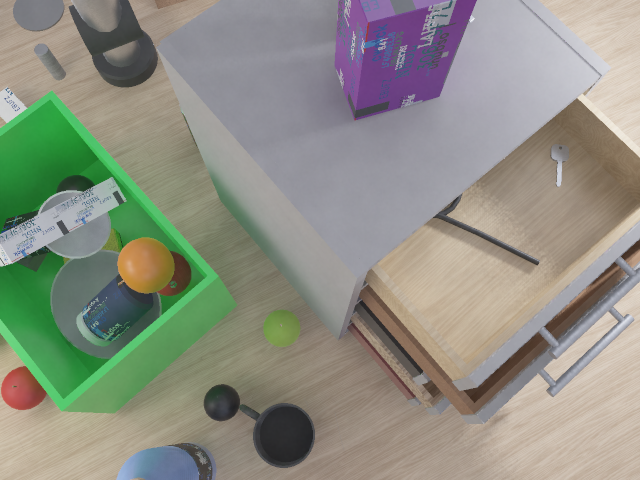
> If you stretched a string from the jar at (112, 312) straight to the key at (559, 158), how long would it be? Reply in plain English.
The key at (559, 158) lies at a distance from the jar at (112, 312) of about 66.6 cm.
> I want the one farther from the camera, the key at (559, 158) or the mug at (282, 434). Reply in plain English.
In terms of distance to the camera, between the key at (559, 158) and the mug at (282, 434) the larger belongs to the mug.
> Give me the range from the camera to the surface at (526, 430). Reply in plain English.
The range from the camera to the surface at (526, 430) is 100.5 cm.
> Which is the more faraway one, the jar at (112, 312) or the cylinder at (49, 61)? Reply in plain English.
Of the jar at (112, 312) and the cylinder at (49, 61), the one farther from the camera is the cylinder.
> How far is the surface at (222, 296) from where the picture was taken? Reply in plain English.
The camera sees the surface at (222, 296) at a depth of 94.1 cm.
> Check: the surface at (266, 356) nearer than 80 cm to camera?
No
